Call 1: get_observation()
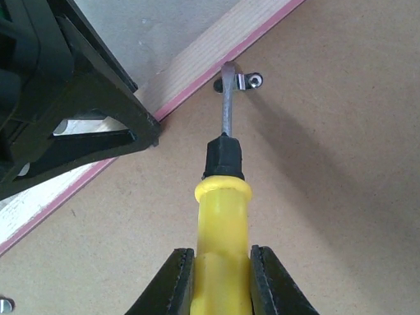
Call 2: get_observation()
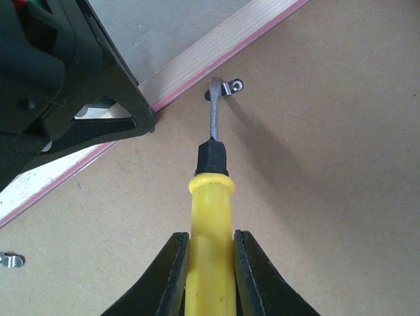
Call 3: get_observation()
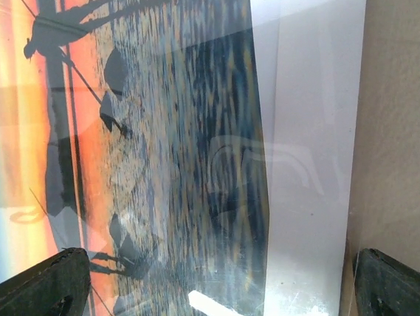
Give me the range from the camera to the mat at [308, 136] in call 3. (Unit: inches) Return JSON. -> {"value_in": 3.7}
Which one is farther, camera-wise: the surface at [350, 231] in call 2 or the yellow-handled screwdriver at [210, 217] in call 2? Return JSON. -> {"value": "surface at [350, 231] in call 2"}
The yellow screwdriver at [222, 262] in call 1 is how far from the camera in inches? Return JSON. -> {"value_in": 3.4}
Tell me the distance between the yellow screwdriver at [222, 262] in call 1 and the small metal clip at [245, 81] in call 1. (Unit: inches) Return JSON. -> {"value_in": 3.5}
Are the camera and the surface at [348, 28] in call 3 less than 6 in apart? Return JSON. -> {"value": true}
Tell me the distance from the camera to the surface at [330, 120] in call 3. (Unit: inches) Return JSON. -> {"value_in": 3.6}
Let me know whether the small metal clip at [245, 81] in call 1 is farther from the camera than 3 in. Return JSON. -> {"value": true}
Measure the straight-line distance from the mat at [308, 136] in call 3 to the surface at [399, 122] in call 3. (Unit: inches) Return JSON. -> {"value_in": 1.0}
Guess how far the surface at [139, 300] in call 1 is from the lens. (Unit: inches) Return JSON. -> {"value_in": 2.5}
